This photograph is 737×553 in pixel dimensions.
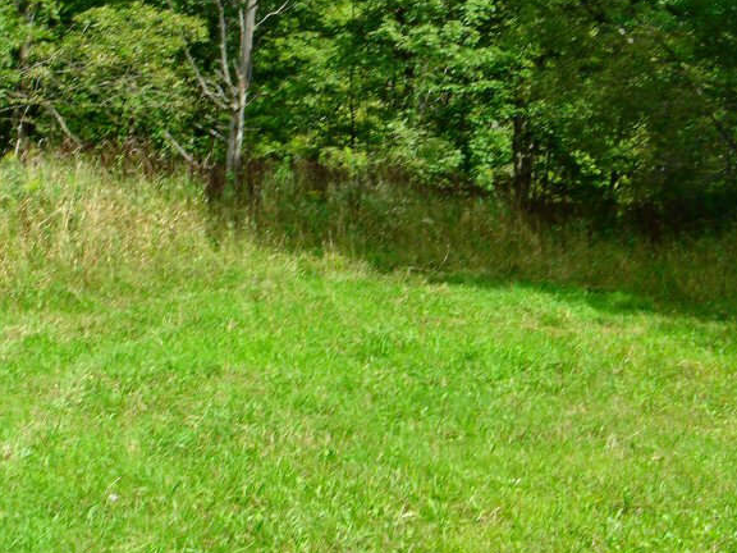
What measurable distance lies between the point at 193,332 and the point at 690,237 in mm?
7803

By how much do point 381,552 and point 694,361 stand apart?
15.3 ft

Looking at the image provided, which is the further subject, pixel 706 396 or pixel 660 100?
pixel 660 100

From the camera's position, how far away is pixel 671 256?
12521mm

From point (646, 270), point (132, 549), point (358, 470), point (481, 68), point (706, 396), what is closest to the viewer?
point (132, 549)

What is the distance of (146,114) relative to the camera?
16.8 m

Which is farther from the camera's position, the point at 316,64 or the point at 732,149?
the point at 316,64

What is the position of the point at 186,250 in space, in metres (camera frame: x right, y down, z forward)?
(-2.12, -0.31, 11.28)

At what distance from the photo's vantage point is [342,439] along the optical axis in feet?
20.5

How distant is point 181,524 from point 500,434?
2.42 m

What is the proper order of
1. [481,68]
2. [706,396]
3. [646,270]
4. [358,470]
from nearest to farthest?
[358,470] → [706,396] → [646,270] → [481,68]

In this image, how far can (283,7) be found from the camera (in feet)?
57.5

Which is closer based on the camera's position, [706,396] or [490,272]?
[706,396]

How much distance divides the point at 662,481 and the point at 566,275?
6.52 m

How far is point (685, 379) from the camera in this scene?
7947 millimetres

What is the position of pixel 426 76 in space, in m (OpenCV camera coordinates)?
(1.03, -3.56, 17.19)

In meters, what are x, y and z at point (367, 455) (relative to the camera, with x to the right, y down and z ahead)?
(-0.01, 1.08, 5.97)

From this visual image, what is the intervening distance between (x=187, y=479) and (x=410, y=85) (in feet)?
43.1

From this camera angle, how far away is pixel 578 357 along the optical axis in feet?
27.7

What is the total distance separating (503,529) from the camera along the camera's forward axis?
4.97 m

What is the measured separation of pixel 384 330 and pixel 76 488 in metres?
4.11

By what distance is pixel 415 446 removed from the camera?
6.16 m

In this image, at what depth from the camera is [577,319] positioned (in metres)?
9.92
